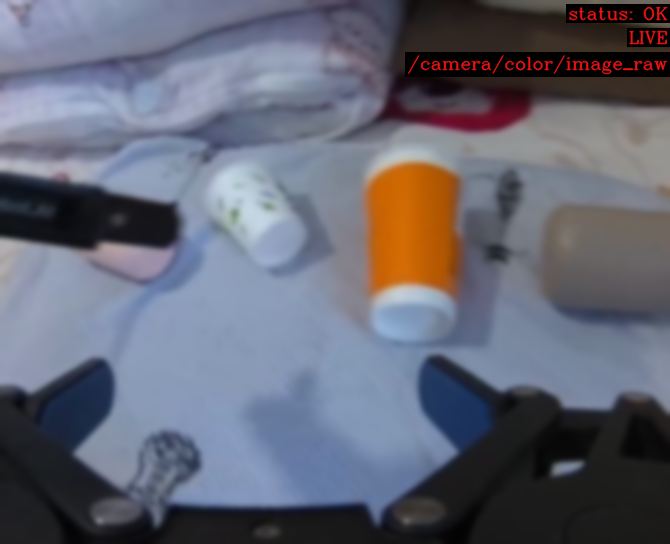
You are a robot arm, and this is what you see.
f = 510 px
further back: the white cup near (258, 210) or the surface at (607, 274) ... The white cup near (258, 210)
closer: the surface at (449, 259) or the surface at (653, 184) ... The surface at (449, 259)
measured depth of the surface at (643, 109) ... 516 mm
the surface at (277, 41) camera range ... 491 mm
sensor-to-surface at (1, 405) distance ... 77 mm
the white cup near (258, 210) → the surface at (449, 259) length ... 159 mm
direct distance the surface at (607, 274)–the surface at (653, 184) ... 216 mm
